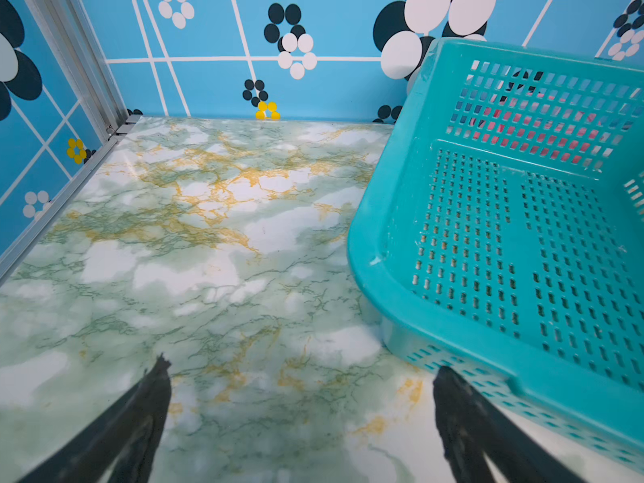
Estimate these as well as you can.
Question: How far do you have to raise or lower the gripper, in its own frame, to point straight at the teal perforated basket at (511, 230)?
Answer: The up/down move of the end effector in its own frame that lines it up with the teal perforated basket at (511, 230) is 1.3 inches down.

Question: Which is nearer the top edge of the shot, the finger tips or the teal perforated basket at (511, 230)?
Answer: The teal perforated basket at (511, 230) is closer to the top edge than the finger tips.

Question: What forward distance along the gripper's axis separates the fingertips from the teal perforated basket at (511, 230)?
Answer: The teal perforated basket at (511, 230) lies ahead of the gripper tips, along the gripper axis, by 6.6 inches.

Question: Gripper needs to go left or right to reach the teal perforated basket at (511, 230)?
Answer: Relative to the gripper, the teal perforated basket at (511, 230) is on the right.

